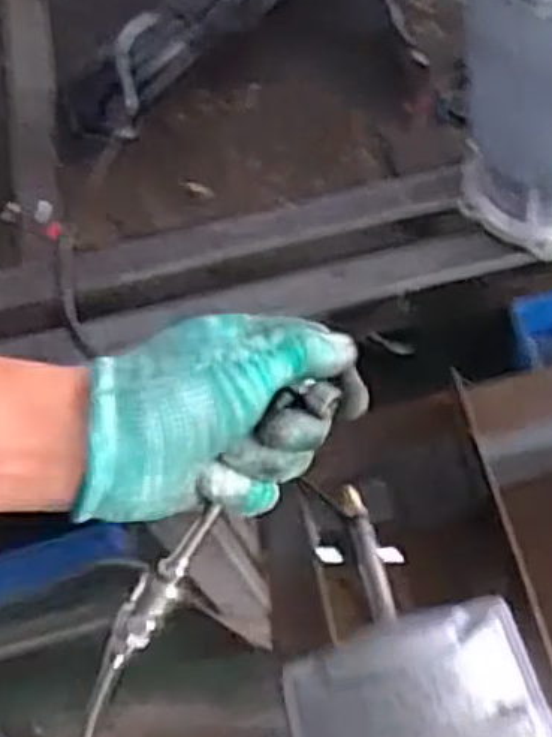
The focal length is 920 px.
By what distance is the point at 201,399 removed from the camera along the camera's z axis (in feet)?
1.33

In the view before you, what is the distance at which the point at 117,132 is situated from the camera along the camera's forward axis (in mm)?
795

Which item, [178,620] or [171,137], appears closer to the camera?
[171,137]

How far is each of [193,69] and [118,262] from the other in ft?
0.63

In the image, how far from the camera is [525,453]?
0.64 meters

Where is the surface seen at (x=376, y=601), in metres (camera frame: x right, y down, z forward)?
(0.056, 0.129, 0.507)

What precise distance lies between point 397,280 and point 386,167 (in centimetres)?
10.8

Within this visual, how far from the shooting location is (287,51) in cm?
83.1

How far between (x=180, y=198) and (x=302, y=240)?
0.11 meters

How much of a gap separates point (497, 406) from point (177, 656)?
90.0 centimetres

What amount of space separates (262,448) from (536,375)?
26.5 cm

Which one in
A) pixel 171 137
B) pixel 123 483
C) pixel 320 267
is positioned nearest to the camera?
pixel 123 483

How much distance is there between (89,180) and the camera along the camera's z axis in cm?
78.5

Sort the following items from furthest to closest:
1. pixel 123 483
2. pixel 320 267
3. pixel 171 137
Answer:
pixel 171 137
pixel 320 267
pixel 123 483

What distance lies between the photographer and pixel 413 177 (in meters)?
0.73

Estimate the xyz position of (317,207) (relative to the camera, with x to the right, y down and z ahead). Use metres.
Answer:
(0.035, -0.126, 0.732)

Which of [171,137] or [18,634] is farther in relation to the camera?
[18,634]

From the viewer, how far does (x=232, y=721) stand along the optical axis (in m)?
1.35

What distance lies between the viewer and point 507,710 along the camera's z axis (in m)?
0.40

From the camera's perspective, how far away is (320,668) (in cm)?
44.7

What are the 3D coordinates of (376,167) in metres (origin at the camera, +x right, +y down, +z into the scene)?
(0.082, -0.162, 0.743)

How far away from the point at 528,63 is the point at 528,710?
36.4 cm
